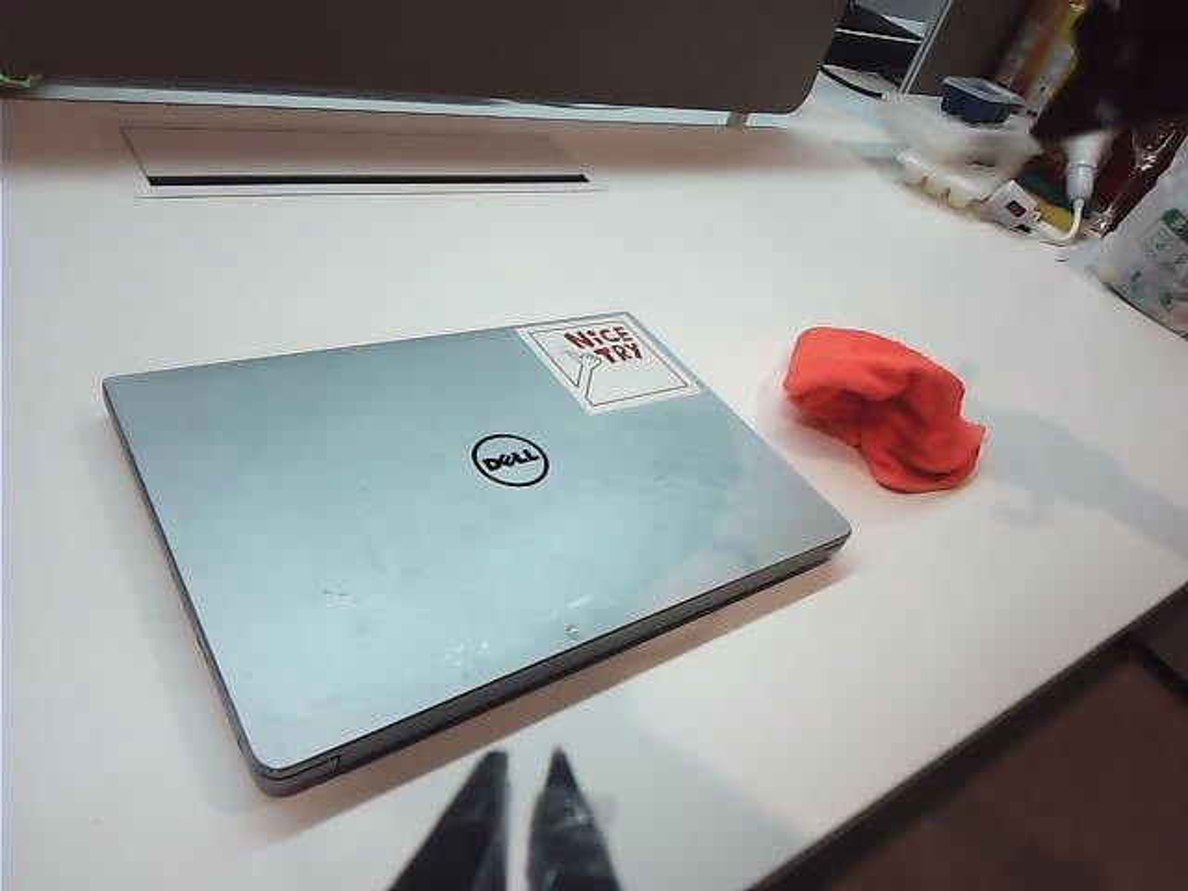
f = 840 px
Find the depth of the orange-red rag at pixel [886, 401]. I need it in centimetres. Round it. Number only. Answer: 55
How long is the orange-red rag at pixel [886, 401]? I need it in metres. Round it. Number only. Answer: 0.15
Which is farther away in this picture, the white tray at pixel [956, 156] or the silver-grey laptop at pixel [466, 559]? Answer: white tray
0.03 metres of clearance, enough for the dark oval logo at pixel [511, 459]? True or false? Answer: False.
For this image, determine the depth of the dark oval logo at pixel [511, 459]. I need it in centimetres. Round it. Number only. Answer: 44
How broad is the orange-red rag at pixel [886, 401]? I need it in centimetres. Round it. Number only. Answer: 8
